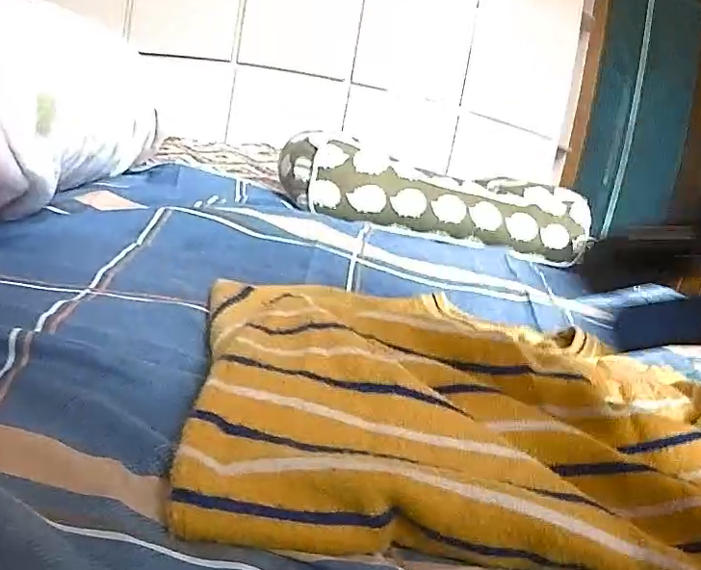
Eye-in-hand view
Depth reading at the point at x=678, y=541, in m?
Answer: It's roughly 0.207 metres from the lens.
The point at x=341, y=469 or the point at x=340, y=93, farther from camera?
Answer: The point at x=340, y=93 sits farther back.
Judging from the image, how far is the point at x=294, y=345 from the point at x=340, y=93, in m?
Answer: The distance is about 2.006 metres.
